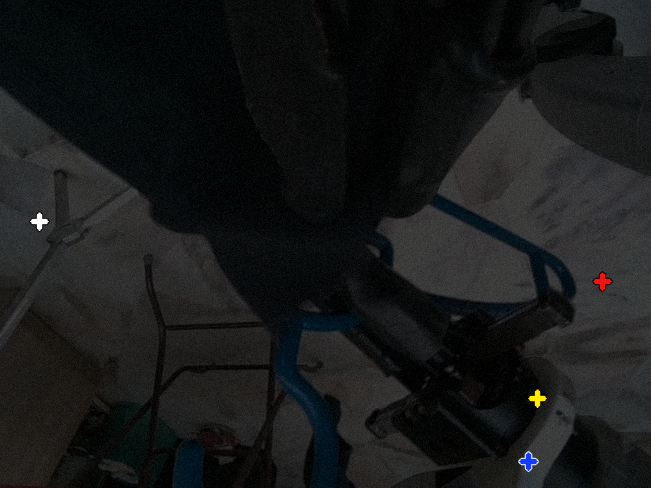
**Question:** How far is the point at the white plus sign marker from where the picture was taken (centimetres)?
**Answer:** From the viewpoint of this photo, the point at the white plus sign marker is 117.5 centimetres away.

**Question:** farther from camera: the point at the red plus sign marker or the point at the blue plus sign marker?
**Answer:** Comparing how far the point at the red plus sign marker and the point at the blue plus sign marker are from the camera, the farther is the point at the red plus sign marker.

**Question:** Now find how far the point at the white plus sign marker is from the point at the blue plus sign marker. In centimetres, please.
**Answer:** Measured point to point, the point at the blue plus sign marker and the point at the white plus sign marker are 138.2 centimetres apart.

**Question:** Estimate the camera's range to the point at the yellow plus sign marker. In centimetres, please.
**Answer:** The camera is separated from the point at the yellow plus sign marker by 16.7 centimetres.

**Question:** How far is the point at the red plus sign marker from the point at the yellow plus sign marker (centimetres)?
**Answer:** The distance from the point at the red plus sign marker to the point at the yellow plus sign marker is 118.3 centimetres.

